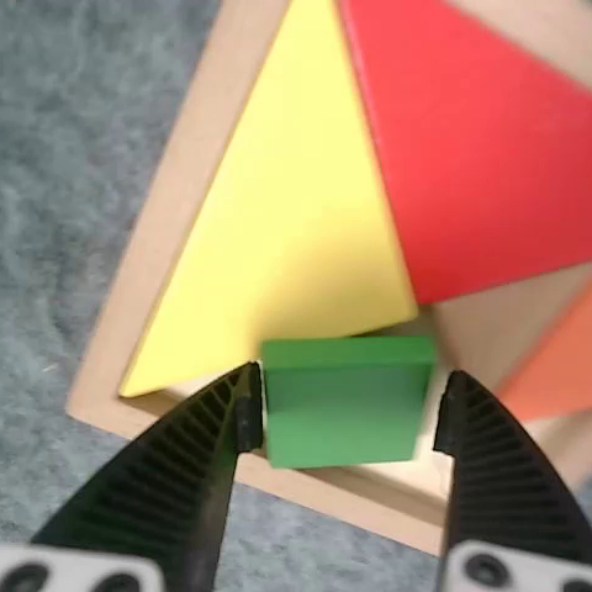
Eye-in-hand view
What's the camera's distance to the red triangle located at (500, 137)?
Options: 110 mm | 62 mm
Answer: 110 mm
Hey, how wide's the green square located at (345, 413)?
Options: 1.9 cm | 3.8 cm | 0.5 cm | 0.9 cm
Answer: 3.8 cm
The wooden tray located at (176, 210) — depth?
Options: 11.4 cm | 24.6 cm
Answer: 11.4 cm
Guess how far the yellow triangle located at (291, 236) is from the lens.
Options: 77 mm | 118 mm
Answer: 118 mm
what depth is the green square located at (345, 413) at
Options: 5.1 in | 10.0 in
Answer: 5.1 in
